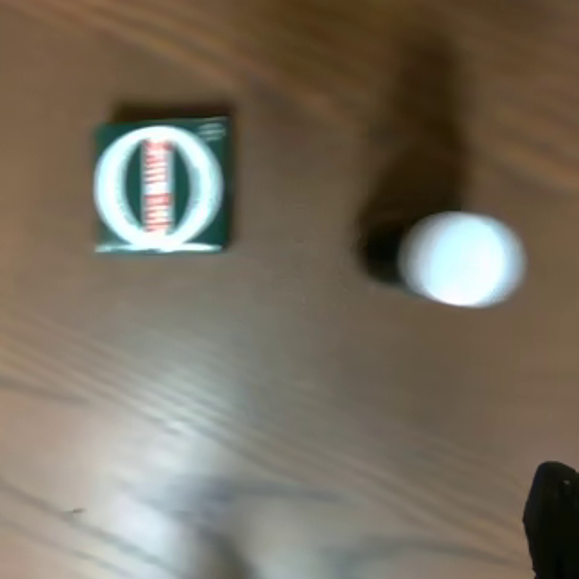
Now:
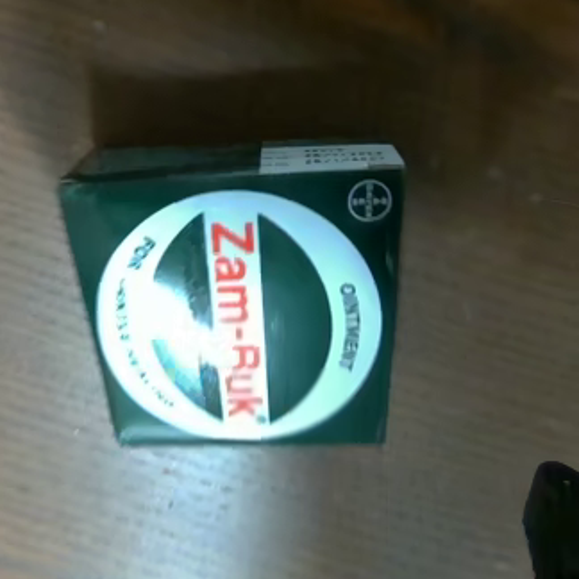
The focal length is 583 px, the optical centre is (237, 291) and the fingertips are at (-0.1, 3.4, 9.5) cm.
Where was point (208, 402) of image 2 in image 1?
[141, 223]
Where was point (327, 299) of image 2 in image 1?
[197, 173]
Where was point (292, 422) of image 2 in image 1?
[180, 234]
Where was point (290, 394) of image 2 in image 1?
[178, 219]
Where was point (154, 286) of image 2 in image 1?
[121, 165]
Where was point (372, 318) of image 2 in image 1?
[219, 183]
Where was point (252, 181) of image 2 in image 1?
[166, 123]
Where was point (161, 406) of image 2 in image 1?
[119, 225]
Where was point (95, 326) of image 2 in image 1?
[93, 183]
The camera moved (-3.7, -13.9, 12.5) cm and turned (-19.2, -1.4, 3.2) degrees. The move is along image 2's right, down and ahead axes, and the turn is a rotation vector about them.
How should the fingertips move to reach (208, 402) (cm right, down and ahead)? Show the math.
Match in image 1: (141, 223)
Lens distortion: small
With the camera's turn undone = (141, 223) rotated by (19.2, 1.4, -3.2) degrees = (137, 15)
Disparity in y = 15 - 402 = -387 px
Pixels from centre = 15 - 291 = -276 px
Depth = (focal length · move down - pixels from centre · move ahead) / disparity = (583 · (-13.9) - (-276) · 12.5) / (-387) = (-8103.7 - (-3450)) / (-387) = -4653.7 / (-387) = 12.0 cm
Right of the camera = (x - centre x) · depth / focal length = (208 - 237) · 12.0 / 583 = -0.6 cm
Down from the camera = (y - centre y) · depth / focal length = (402 - 291) · 12.0 / 583 = 2.3 cm
From the fingertips = (right, down, depth) - fingertips = (-0.6, 2.3, 12.0) - (-0.1, 3.4, 9.5) = (-0.5, -1.1, 2.5) cm
Between the fingers? no
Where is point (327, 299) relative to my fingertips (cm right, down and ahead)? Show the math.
Match in image 1: (197, 173)
Lens distortion: small
With the camera's turn undone = (197, 173) rotated by (19.2, 1.4, -3.2) degrees = (193, -51)
Disparity in y = -51 - 299 = -350 px
Pixels from centre = -51 - 291 = -342 px
Depth = (focal length · move down - pixels from centre · move ahead) / disparity = (583 · (-13.9) - (-342) · 12.5) / (-350) = (-8103.7 - (-4275)) / (-350) = -3828.7 / (-350) = 10.9 cm
Right of the camera = (x - centre x) · depth / focal length = (327 - 237) · 10.9 / 583 = 1.7 cm
Down from the camera = (y - centre y) · depth / focal length = (299 - 291) · 10.9 / 583 = 0.1 cm
From the fingertips = (right, down, depth) - fingertips = (1.7, 0.1, 10.9) - (-0.1, 3.4, 9.5) = (1.8, -3.3, 1.4) cm
Between the fingers? no
